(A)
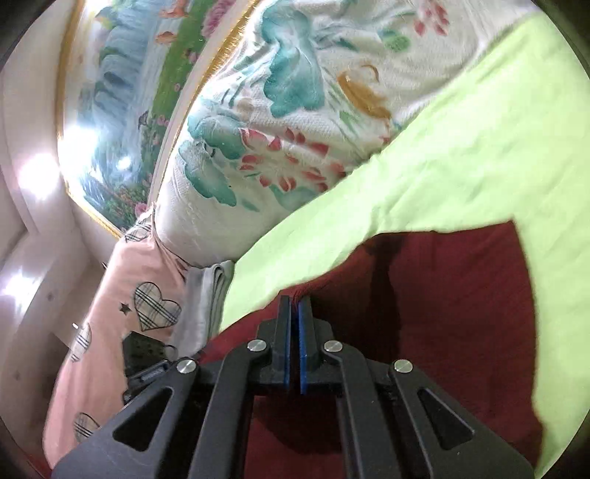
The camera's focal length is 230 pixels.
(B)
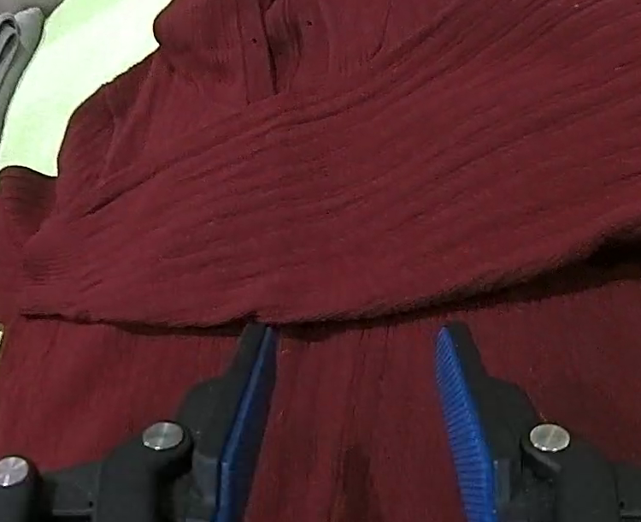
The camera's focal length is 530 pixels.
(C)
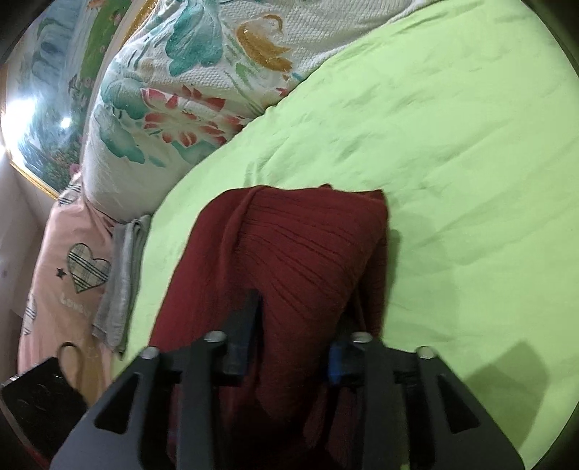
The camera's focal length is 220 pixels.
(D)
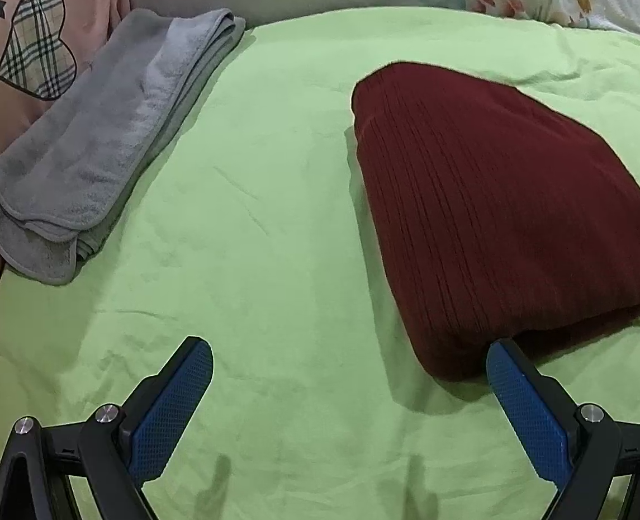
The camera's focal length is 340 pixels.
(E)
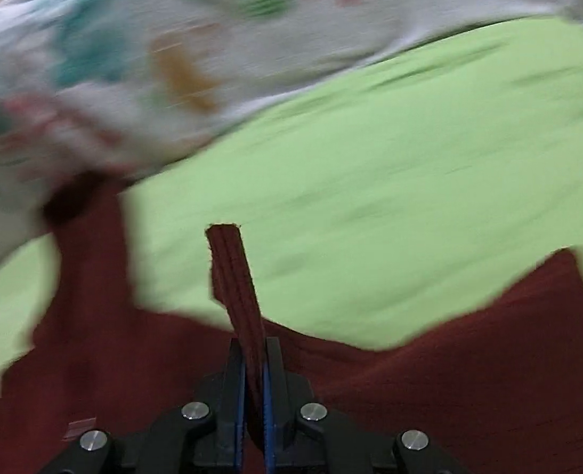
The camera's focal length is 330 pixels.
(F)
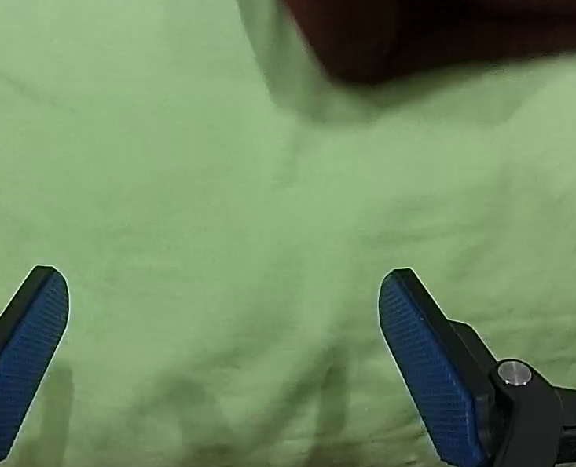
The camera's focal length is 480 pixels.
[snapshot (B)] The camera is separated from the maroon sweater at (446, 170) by seven inches.
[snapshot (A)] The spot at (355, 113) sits fourteen inches from the camera.
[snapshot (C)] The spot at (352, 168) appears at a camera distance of seven inches.
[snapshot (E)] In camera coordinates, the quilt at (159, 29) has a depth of twelve inches.
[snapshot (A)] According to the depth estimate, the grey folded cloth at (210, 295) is twenty-six inches from the camera.
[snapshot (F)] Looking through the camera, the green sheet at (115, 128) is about seven inches away.
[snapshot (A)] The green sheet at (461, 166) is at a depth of eight inches.
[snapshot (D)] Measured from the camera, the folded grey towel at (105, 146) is thirteen inches away.
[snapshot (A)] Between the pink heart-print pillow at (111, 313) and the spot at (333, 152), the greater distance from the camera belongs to the pink heart-print pillow at (111, 313).
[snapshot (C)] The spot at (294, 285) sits four inches from the camera.
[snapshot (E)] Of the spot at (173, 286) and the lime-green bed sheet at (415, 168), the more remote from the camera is the spot at (173, 286).
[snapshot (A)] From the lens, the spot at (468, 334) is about five inches away.
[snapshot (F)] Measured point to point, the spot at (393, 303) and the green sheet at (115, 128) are five inches apart.
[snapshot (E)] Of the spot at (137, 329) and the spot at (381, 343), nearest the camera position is the spot at (381, 343).
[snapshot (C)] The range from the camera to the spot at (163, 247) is nineteen inches.
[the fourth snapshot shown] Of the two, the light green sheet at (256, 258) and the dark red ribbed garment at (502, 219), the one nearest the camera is the dark red ribbed garment.
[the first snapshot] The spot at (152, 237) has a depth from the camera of thirty-two inches.
